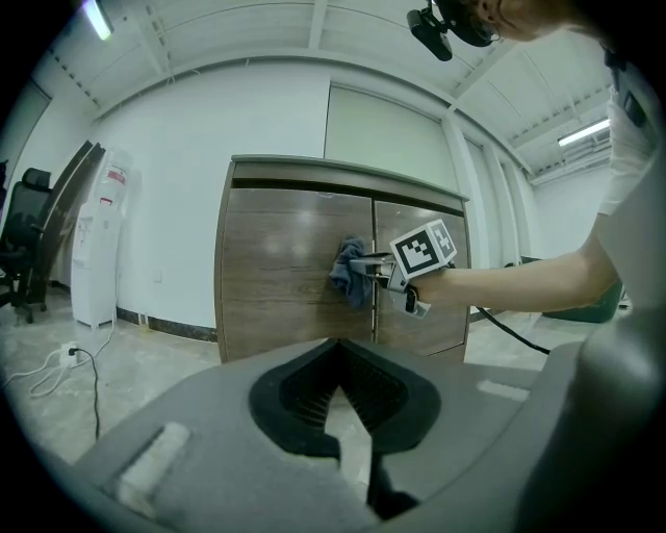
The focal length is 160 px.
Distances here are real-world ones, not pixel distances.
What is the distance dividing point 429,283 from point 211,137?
1.503 m

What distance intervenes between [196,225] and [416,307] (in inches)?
45.32

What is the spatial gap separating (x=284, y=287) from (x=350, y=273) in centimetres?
14.9

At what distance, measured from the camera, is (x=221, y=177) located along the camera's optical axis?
2.619 feet

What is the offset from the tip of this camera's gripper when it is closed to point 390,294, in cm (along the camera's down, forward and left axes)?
(0.4, 16.9, -9.7)

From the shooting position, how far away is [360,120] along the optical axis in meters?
1.176

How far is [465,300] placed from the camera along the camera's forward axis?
0.202m

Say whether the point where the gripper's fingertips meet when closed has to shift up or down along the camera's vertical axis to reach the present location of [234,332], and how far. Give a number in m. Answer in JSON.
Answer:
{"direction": "down", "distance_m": 0.107}

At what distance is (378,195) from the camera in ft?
1.330

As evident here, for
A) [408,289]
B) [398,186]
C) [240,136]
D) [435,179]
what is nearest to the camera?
[408,289]

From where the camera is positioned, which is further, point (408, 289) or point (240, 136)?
point (240, 136)

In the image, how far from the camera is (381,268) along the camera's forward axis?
0.275m

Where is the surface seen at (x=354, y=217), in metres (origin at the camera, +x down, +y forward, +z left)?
(-0.116, 0.383, -0.051)

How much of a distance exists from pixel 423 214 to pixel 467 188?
1.577 metres

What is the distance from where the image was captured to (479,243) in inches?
47.61

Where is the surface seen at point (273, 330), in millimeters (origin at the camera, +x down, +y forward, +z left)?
(154, 328, 138)

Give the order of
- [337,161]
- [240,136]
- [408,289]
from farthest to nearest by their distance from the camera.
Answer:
[240,136] > [337,161] > [408,289]

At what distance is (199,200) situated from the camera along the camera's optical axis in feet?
2.514

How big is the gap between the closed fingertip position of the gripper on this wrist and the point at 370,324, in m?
0.296

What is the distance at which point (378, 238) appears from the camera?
1.282 feet

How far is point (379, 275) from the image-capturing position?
0.282m

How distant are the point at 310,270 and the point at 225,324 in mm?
237

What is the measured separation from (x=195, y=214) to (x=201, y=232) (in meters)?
0.130

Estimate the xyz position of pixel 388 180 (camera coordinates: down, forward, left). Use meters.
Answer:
(-0.237, 0.407, -0.157)

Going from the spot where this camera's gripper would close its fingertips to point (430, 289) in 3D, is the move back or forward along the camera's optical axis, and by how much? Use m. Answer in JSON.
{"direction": "forward", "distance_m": 0.122}

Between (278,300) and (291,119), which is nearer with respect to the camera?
(278,300)

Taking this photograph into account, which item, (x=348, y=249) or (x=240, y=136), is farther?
(x=240, y=136)
